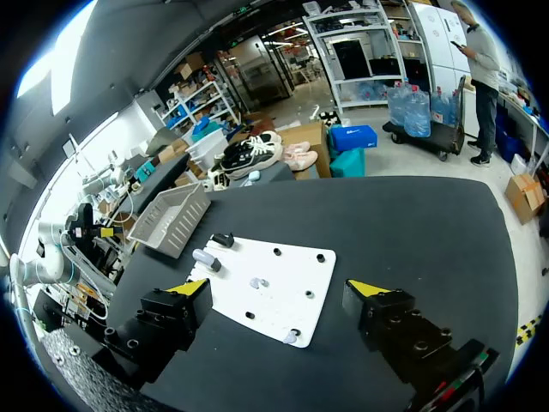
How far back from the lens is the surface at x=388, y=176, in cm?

34.1 centimeters

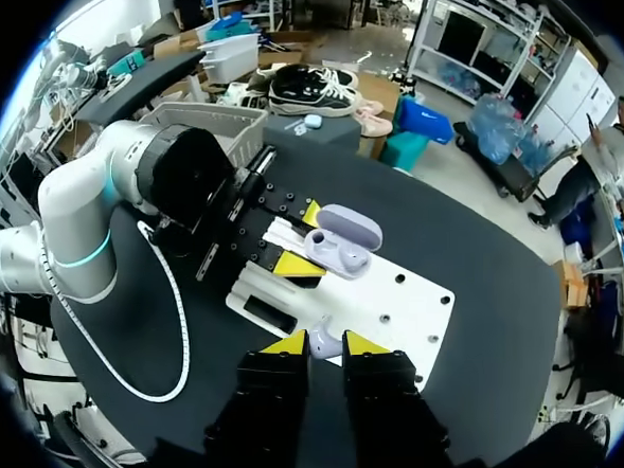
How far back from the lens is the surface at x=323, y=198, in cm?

36.0 centimeters

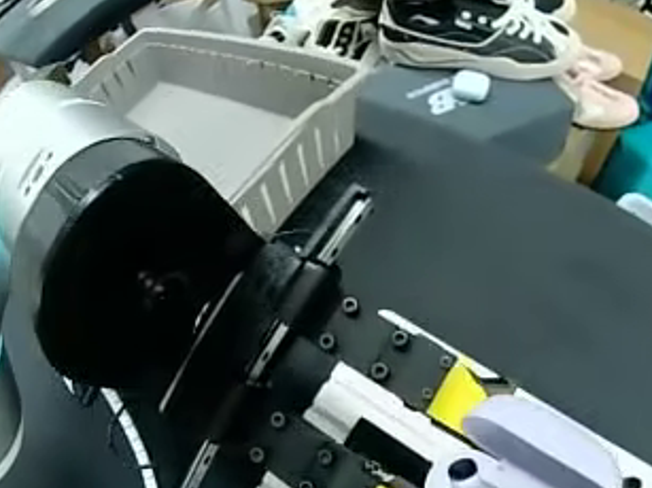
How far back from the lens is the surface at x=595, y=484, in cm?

8.2 centimeters

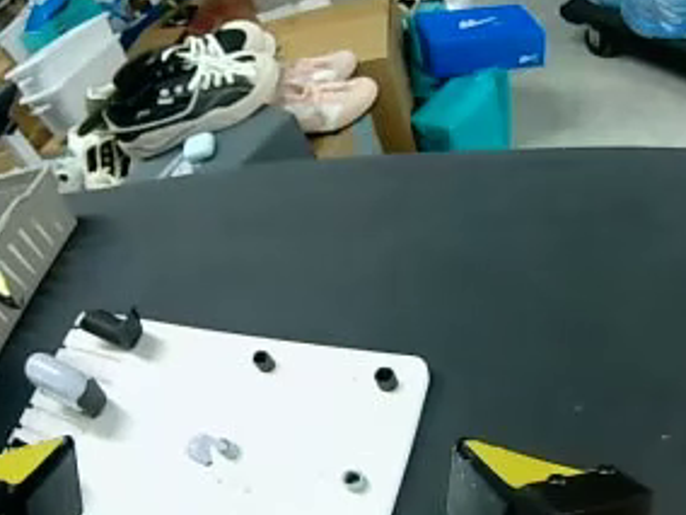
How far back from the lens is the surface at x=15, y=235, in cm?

43.6 centimeters

